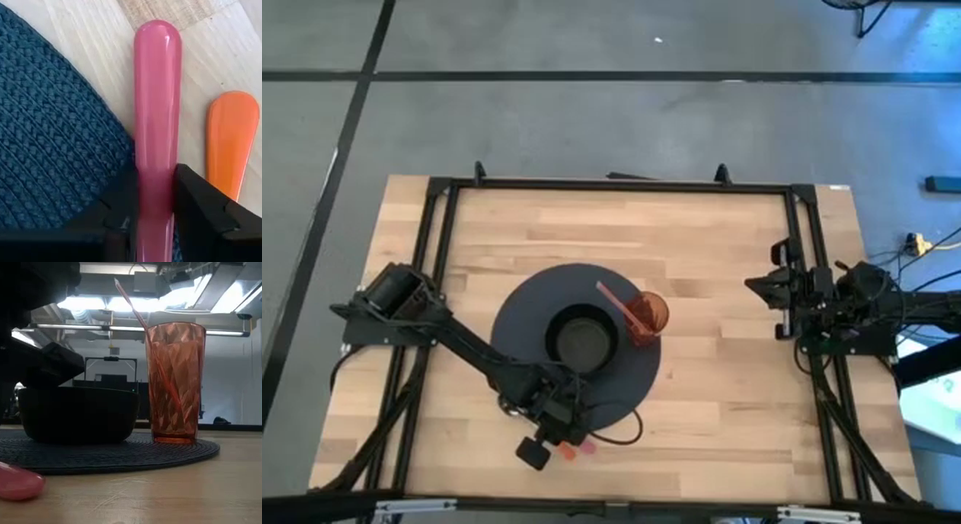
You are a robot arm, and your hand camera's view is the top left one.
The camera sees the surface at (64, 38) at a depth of 11.0 cm.
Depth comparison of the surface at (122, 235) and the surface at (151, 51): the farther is the surface at (151, 51).
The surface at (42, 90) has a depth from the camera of 10.6 cm.
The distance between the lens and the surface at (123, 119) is 11.2 cm.
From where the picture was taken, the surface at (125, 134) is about 11.0 cm away.
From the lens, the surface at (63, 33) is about 11.0 cm away.
